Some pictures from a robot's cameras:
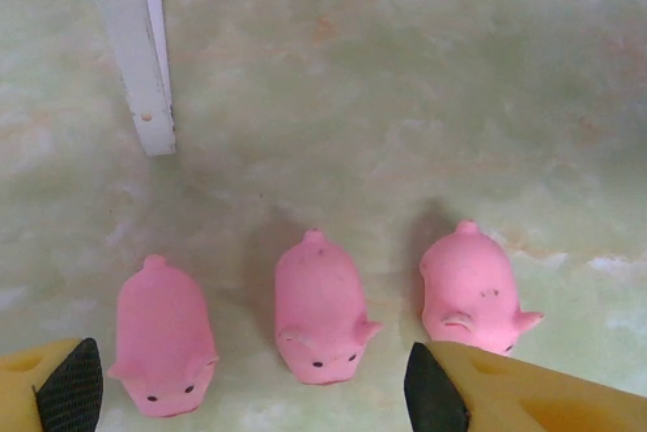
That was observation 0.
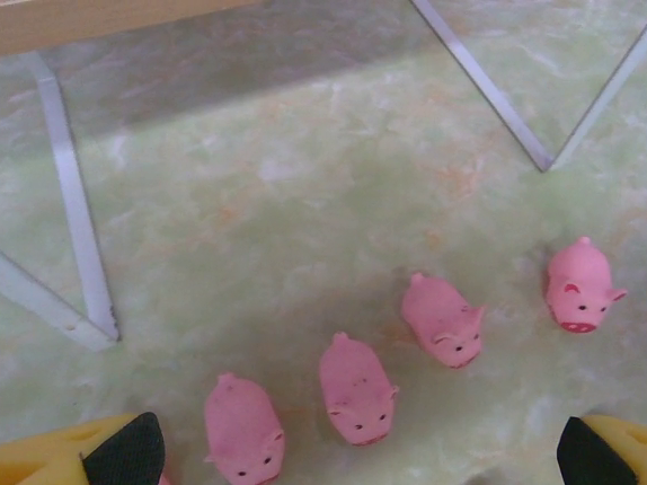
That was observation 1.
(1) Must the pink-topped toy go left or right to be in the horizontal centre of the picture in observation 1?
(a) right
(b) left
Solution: (b)
